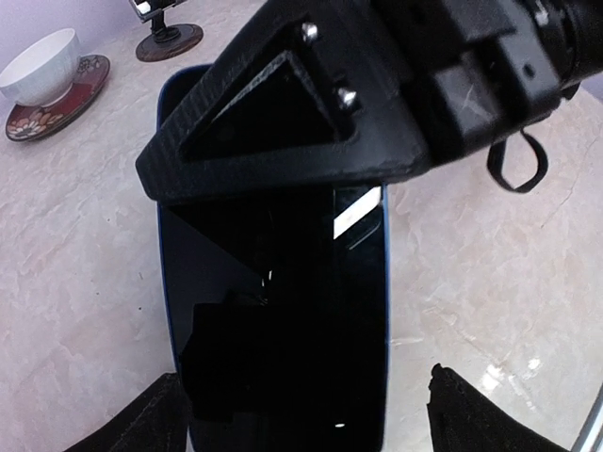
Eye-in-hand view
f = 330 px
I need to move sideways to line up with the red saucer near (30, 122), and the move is 13.1 in left.
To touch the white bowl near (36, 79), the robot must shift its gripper 11.3 in left, 4.7 in up and 9.3 in forward.
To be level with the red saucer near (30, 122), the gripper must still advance 10.4 in.
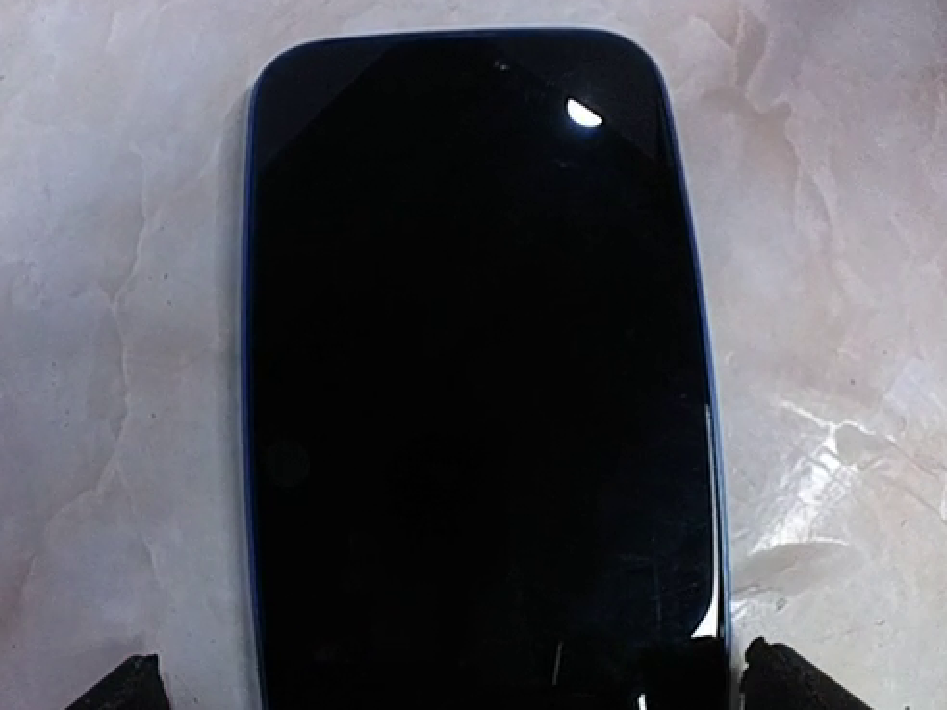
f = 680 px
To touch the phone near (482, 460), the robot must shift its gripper 0.2 in right, 1.1 in up and 0.9 in forward.
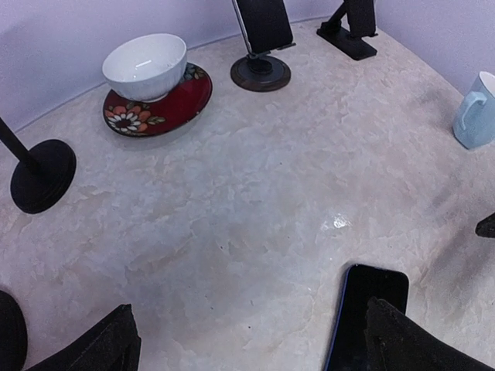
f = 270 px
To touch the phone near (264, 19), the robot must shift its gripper 0.8 in right, 5.7 in up and 12.3 in forward.
